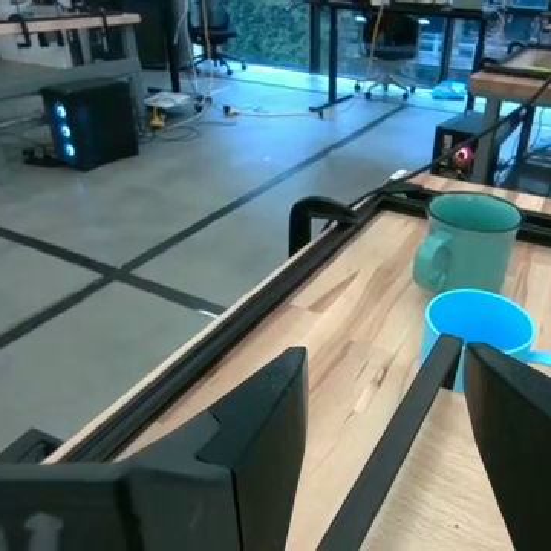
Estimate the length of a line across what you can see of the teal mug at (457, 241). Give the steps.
Real size ≈ 9.8 cm
Edges: (427, 234), (510, 255)
Size in pixels = √((510 − 427)² + (255 − 234)²) = 86 px
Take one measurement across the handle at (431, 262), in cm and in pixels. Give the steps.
Real size ≈ 6.4 cm
Edges: (431, 233), (431, 290)
Size in pixels = 290 − 233 = 57 px
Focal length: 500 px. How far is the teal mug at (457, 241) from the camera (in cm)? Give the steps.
Depth = focal length × real size / size in pixels = 500 × 9.8 / 86 = 57.0 cm
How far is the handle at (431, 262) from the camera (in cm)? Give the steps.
Depth = focal length × real size / size in pixels = 500 × 6.4 / 57 = 56.1 cm
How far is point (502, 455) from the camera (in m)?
0.09
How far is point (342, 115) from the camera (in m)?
4.51
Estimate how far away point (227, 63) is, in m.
5.58
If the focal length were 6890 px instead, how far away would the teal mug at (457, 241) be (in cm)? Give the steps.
Depth = focal length × real size / size in pixels = 6890 × 9.8 / 86 = 785.1 cm
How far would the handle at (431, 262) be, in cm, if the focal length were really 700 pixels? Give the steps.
Depth = focal length × real size / size in pixels = 700 × 6.4 / 57 = 78.6 cm
